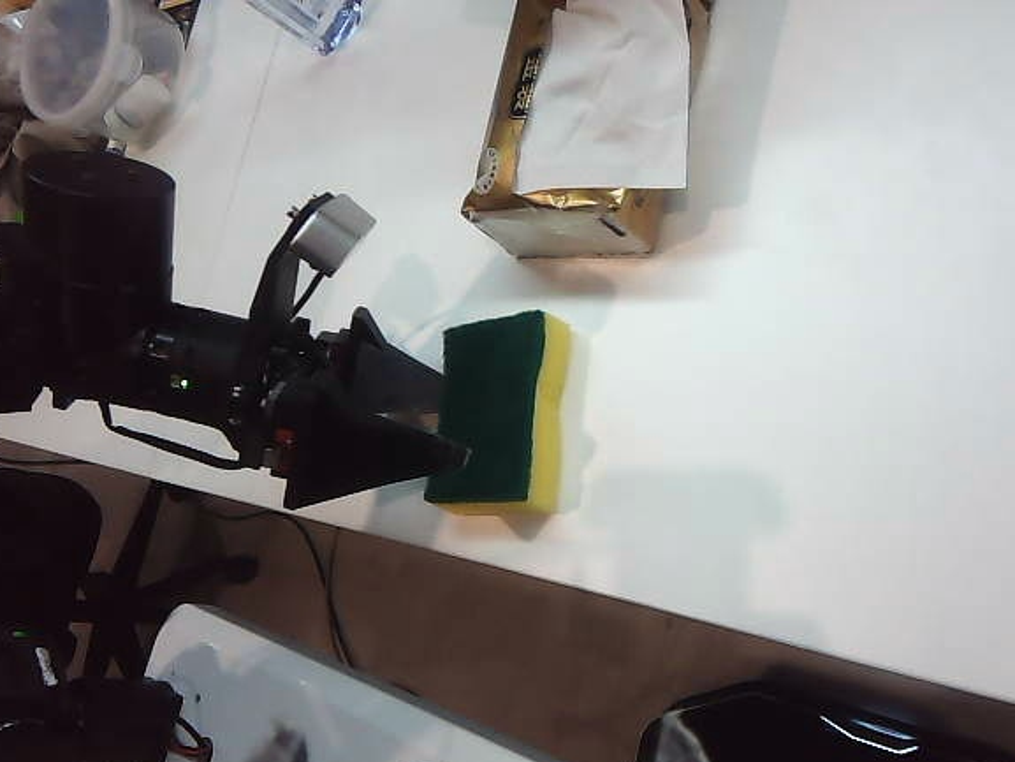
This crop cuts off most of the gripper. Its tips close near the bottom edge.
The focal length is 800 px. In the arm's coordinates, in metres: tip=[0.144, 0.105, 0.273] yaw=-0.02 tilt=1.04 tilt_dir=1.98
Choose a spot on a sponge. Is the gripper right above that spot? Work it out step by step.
Sponge: pixel (505, 365)
Going straight down, the gripper lands at: (952, 727)
Offset right in the image ≈ -0.189 m
Offset up in the image ≈ 0.174 m
Image right, in the arm's axes = (cos(yaw), sin(yaw)) = (cos(-0.02), sin(-0.02)) = (1.000, -0.020)
Image up, in the arm's axes = (-sin(yaw), cos(yaw)) = (0.020, 1.000)
Move = offset right × image right + offset up × image up = -0.189 × (1.000, -0.020) + 0.174 × (0.020, 1.000) = (-0.186, 0.178) m
New position = tip + move = (0.144, 0.105) + (-0.186, 0.178) = (-0.042, 0.283) m
Distance to move = √((-0.186)² + 0.178²) = 0.257 m
Lined up (within 0.02 m)? 0.257 ≥ 0.02, so no
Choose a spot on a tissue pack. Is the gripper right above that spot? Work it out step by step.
Tissue pack: pixel (563, 220)
Going straight down, the gripper lands at: (952, 727)
Offset right in the image ≈ -0.141 m
Offset up in the image ≈ 0.236 m
Image right, in the arm's axes = (cos(yaw), sin(yaw)) = (cos(-0.02), sin(-0.02)) = (1.000, -0.020)
Image up, in the arm's axes = (-sin(yaw), cos(yaw)) = (0.020, 1.000)
Move = offset right × image right + offset up × image up = -0.141 × (1.000, -0.020) + 0.236 × (0.020, 1.000) = (-0.136, 0.239) m
New position = tip + move = (0.144, 0.105) + (-0.136, 0.239) = (0.008, 0.344) m
Distance to move = √((-0.136)² + 0.239²) = 0.275 m
Lined up (within 0.02 m)? 0.275 ≥ 0.02, so no
